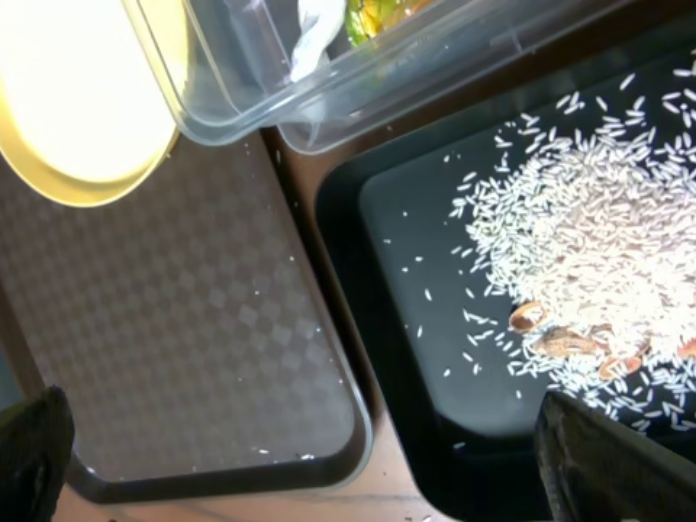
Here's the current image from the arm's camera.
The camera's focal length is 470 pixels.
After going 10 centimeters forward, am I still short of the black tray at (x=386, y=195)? Yep
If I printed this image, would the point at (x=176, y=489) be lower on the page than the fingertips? Yep
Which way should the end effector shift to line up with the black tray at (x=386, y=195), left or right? Right
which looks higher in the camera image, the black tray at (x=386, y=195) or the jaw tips The black tray at (x=386, y=195)
